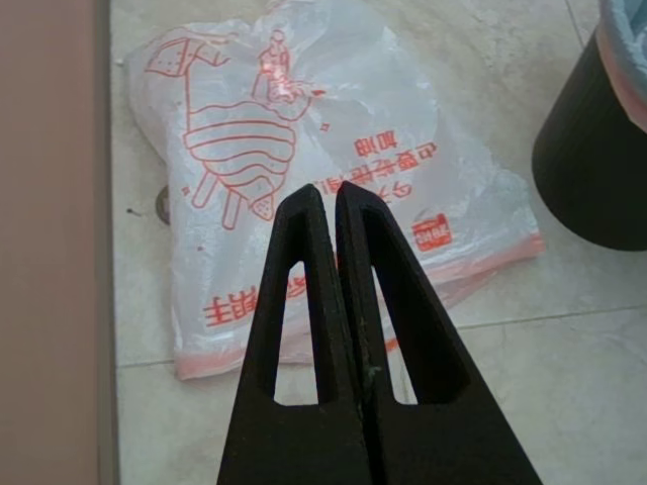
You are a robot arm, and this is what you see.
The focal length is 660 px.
Q: the depth at the bin seen at (619, 187)? No need to be exact.
A: I'd say 0.66 metres.
Q: I'd like the distance from the camera to pixel (100, 65). No need to be exact.
A: It's about 0.79 metres away.
Q: What is the direct line distance between pixel (301, 112) and the bin seen at (619, 187)? No need to be exact.
A: 0.34 metres
Q: How far from pixel (643, 17) is pixel (557, 195)? No need to be exact.
A: About 0.20 metres.
